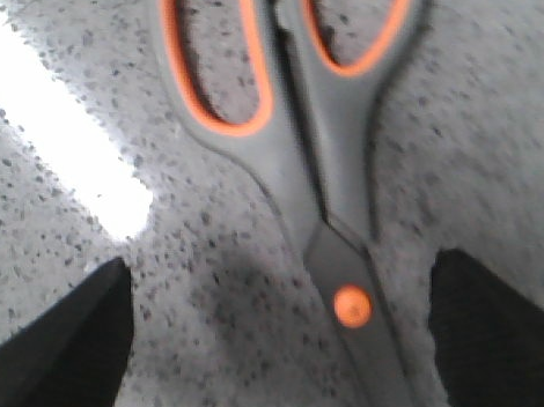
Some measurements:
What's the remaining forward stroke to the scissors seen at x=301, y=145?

4.6 centimeters

